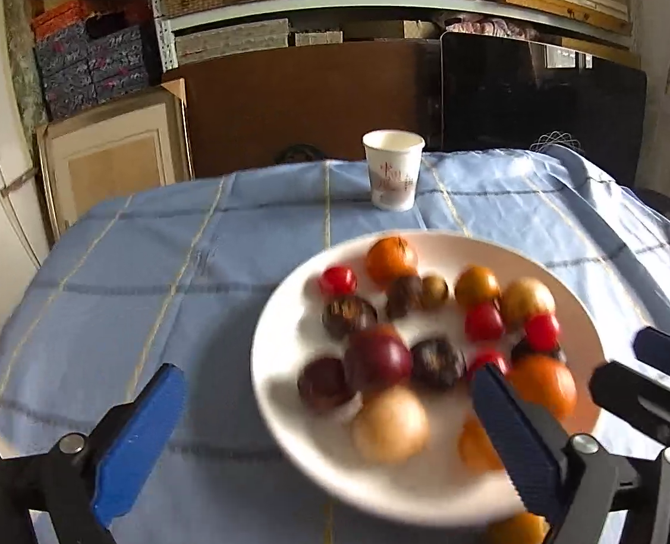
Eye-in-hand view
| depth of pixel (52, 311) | 31.2 cm |
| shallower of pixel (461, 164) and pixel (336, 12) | pixel (461, 164) |
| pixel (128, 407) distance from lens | 8.2 cm |
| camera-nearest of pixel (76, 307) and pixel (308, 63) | pixel (76, 307) |
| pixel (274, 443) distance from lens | 21.9 cm |
